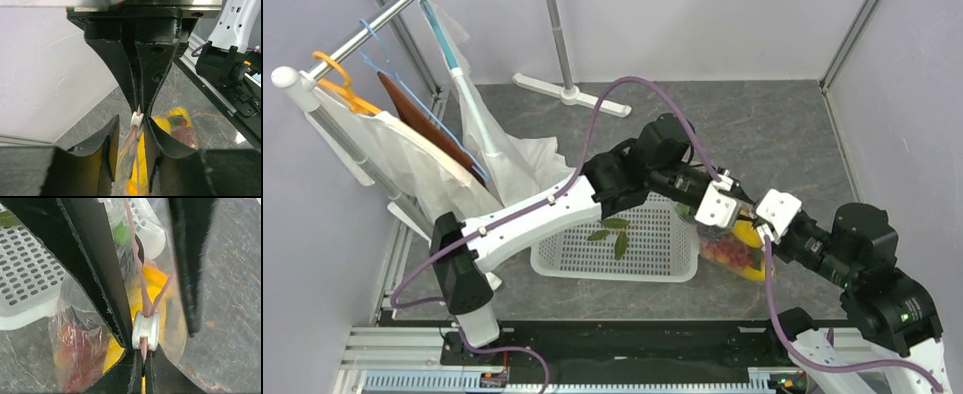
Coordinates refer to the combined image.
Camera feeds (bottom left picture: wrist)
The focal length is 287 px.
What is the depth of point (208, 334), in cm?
52.7
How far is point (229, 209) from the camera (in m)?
0.64
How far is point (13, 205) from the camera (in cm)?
6.9
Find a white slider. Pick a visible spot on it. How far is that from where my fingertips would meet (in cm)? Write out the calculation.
Where the fingertips would meet: at (144, 343), depth ~ 14.9 cm
White slider: at (146, 329), depth ~ 11.9 cm
Forward = object depth - fingertip depth = 11.9 - 14.9 = -3.0 cm
Right of the fingertips ~ 0.1 cm
Down from the fingertips ~ -1.0 cm
Distance = sqrt(forward**2 + right**2 + down**2) = sqrt((-3.0)**2 + 0.1**2 + (-1.0)**2) = 3.2 cm
